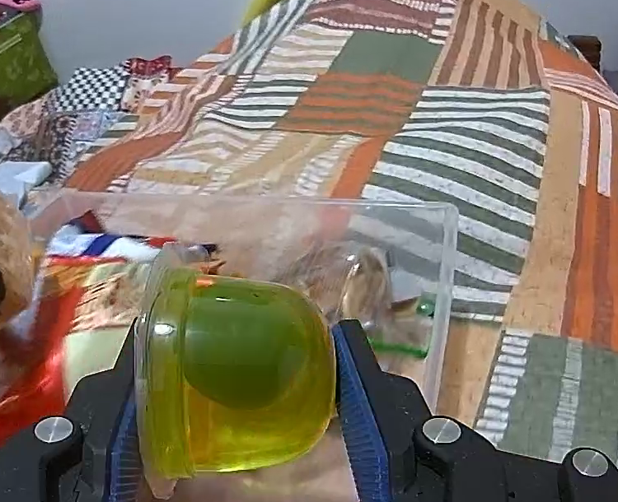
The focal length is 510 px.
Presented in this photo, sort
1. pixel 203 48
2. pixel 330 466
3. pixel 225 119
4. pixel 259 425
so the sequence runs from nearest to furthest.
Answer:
pixel 259 425 < pixel 330 466 < pixel 225 119 < pixel 203 48

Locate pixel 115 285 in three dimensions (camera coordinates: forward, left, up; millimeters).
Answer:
(173, 69, -13)

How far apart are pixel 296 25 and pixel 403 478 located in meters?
0.611

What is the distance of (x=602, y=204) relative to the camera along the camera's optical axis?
35.0cm

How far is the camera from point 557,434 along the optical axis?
0.658 ft

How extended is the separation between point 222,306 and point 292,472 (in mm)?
140

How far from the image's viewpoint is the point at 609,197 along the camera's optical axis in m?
0.355

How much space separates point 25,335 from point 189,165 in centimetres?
24.0

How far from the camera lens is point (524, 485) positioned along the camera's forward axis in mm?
73

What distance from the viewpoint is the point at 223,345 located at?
0.316 ft

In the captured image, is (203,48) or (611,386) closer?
(611,386)

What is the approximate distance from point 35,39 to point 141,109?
1286 millimetres

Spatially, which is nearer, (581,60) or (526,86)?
(526,86)

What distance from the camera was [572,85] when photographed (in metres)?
0.440

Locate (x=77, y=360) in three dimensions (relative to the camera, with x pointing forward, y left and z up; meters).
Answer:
(0.150, 0.074, -0.037)

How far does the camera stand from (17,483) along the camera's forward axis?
0.060m

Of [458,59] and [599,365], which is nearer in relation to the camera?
[599,365]

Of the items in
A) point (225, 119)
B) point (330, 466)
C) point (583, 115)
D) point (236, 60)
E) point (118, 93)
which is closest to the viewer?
point (330, 466)

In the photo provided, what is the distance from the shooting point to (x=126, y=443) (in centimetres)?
7.8

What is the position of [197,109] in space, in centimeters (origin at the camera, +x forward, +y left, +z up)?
(51.4, 11.7, 14.9)

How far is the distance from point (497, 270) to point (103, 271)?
0.789 ft

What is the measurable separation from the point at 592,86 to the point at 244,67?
0.387 metres

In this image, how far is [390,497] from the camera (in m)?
0.071
